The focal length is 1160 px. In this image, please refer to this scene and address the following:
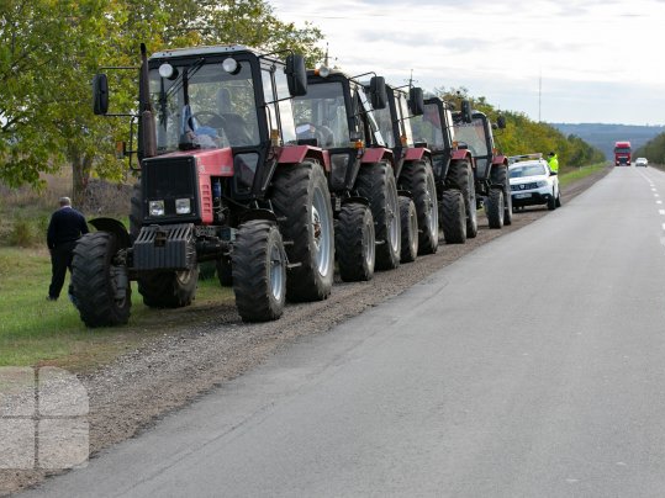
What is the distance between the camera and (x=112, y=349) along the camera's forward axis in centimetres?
1066

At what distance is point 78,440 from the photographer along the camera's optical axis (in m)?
6.97

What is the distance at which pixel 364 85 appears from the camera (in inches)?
702

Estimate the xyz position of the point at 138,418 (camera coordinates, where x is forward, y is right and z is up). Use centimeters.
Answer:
(751, -125, -110)

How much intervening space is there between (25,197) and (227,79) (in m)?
27.2

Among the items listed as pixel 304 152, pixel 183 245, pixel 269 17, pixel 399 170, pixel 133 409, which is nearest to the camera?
pixel 133 409

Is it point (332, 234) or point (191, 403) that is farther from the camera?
point (332, 234)

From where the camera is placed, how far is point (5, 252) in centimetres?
2441

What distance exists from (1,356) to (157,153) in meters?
3.08

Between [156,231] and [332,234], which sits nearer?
[156,231]

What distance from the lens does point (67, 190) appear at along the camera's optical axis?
41333 mm

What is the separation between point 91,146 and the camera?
2363 centimetres

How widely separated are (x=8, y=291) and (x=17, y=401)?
1125 cm

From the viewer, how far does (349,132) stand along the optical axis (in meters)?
16.8

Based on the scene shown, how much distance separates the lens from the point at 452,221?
22.5 meters

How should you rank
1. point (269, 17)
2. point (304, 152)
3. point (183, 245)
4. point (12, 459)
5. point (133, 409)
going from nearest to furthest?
point (12, 459) < point (133, 409) < point (183, 245) < point (304, 152) < point (269, 17)

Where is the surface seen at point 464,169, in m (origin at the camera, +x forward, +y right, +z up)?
(24.03, 2.75, 1.66)

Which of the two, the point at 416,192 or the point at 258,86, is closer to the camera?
the point at 258,86

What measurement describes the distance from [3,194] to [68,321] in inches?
1078

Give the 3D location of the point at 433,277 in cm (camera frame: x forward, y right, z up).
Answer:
(1584, 139, -40)

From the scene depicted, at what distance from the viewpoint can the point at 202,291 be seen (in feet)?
52.5

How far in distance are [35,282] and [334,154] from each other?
6647 millimetres

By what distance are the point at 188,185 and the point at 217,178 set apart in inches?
35.0
